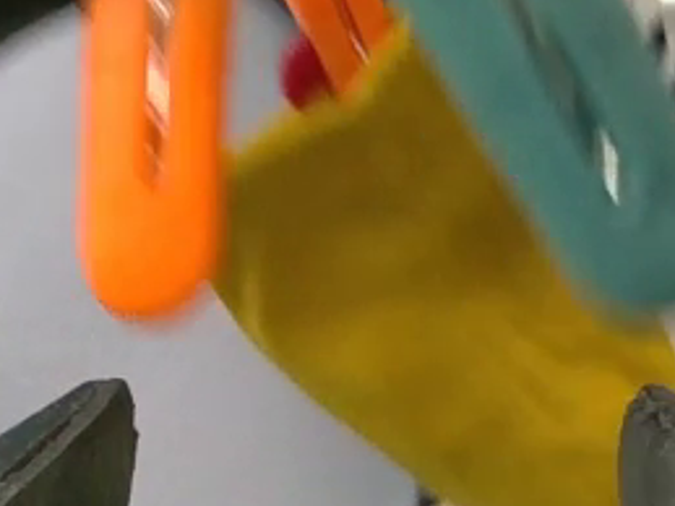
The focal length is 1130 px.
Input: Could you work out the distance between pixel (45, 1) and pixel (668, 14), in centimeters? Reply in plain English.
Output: The distance from pixel (45, 1) to pixel (668, 14) is 18.4 centimeters.
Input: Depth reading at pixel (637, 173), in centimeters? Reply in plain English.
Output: The picture puts pixel (637, 173) at a depth of 10.9 centimeters.
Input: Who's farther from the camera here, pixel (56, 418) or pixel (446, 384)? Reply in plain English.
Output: Of pixel (56, 418) and pixel (446, 384), the camera is farther from pixel (446, 384).
